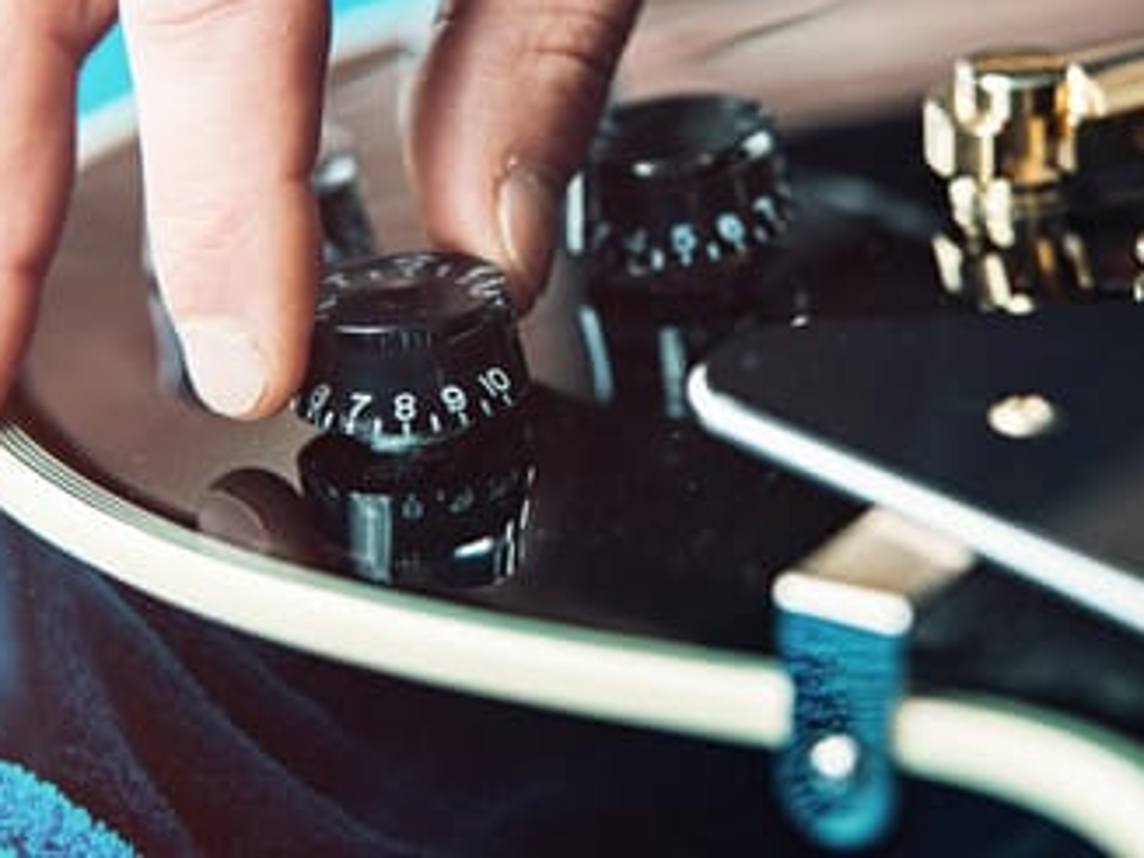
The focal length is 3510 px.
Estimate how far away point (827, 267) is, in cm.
41.9
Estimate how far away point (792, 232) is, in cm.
43.0
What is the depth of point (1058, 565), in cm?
32.5
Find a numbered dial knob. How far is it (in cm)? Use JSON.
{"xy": [411, 351], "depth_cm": 37.4}
